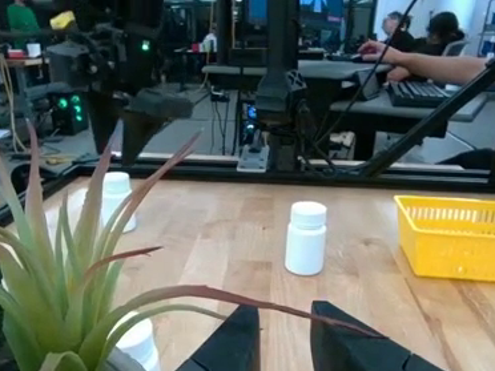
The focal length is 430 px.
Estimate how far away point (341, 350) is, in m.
0.08
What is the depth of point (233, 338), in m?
0.08
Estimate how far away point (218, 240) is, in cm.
53.5
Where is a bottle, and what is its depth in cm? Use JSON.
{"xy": [308, 228], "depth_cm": 43.9}
